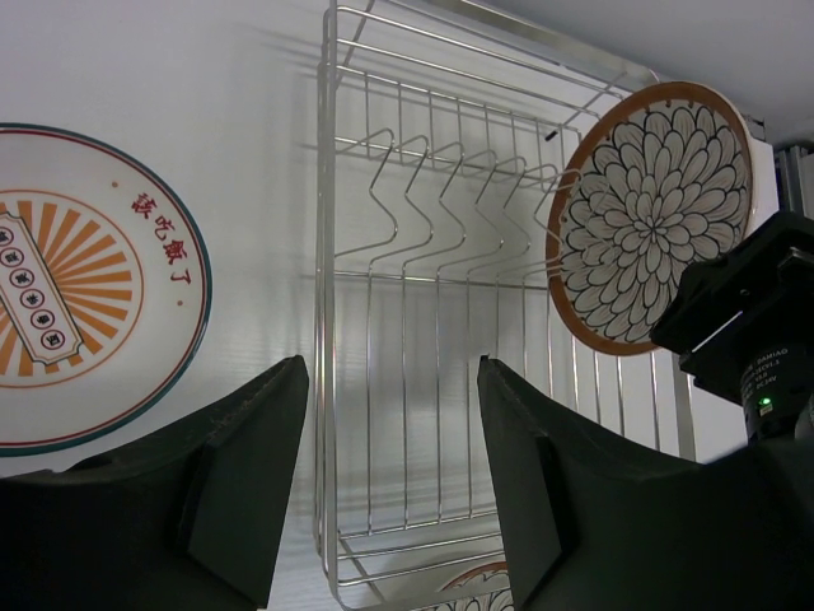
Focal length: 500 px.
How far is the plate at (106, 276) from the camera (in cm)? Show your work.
Real size ~ 19.2 cm
Edge pixels: (105, 144), (105, 433)
Size in the image = 433 - 144 = 289 px
Depth = focal length * real size / size in the image = 500 * 19.2 / 289 = 33.2 cm
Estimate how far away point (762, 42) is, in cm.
63.1
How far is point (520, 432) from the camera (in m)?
0.091
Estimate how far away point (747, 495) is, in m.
0.035
